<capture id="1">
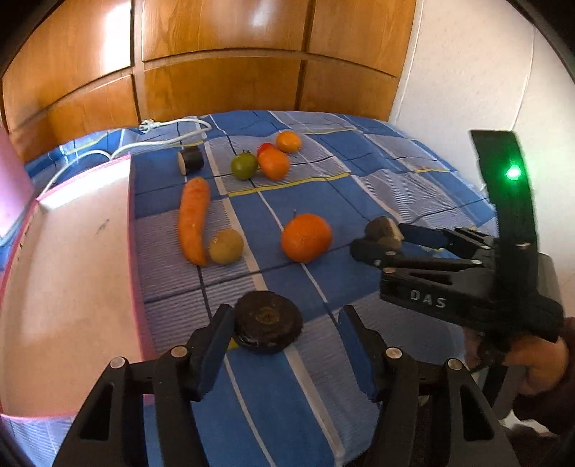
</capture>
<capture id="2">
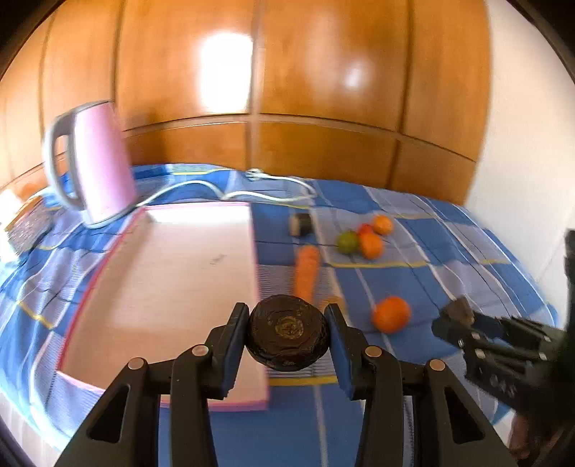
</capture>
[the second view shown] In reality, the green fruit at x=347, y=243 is 3 cm wide.
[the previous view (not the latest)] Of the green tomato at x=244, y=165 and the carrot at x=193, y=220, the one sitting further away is the green tomato.
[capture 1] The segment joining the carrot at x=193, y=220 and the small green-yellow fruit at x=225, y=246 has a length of 4 cm.
